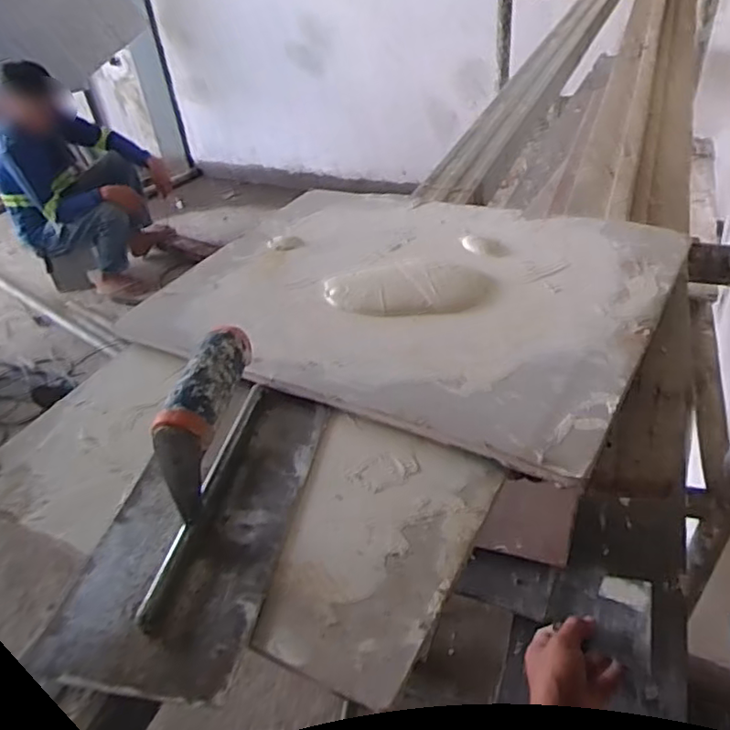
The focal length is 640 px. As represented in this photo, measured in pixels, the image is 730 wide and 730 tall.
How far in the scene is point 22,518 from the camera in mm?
448

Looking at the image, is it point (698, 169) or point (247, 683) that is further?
point (698, 169)

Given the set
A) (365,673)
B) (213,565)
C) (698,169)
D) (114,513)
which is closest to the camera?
(365,673)

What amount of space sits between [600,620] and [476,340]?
396 millimetres

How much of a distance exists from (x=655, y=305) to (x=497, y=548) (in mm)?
402

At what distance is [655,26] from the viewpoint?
4.301 ft

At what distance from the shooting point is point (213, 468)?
1.488 feet

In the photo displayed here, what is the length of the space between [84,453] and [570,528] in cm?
59.9

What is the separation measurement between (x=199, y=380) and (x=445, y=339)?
0.208 m

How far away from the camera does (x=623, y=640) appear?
68.7 centimetres

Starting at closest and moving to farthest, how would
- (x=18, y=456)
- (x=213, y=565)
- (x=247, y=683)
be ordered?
(x=213, y=565)
(x=18, y=456)
(x=247, y=683)

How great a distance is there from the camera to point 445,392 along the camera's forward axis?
478mm

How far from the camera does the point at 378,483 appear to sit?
439 millimetres

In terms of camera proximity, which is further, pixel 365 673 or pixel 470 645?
pixel 470 645

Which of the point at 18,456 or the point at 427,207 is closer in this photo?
the point at 18,456

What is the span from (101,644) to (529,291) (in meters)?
0.427

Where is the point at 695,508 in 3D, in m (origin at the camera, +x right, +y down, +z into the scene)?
(0.527, 0.228, 1.027)

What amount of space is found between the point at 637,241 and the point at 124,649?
22.41 inches

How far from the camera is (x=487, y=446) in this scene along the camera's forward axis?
432 millimetres

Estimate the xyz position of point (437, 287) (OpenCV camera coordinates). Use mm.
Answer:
(66, -71, 588)

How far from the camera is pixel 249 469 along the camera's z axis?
0.466 meters

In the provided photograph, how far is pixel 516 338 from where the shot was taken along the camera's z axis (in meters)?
0.525

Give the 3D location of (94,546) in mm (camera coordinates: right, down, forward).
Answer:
(-176, 118, 419)
